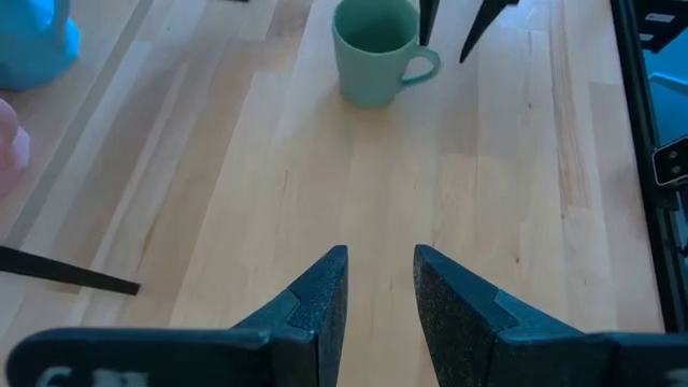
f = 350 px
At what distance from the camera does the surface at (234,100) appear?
42.0 cm

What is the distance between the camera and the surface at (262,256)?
35.1 cm

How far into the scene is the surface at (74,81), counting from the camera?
24.5 cm

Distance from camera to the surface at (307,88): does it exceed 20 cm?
yep

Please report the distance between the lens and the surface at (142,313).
32.6 cm

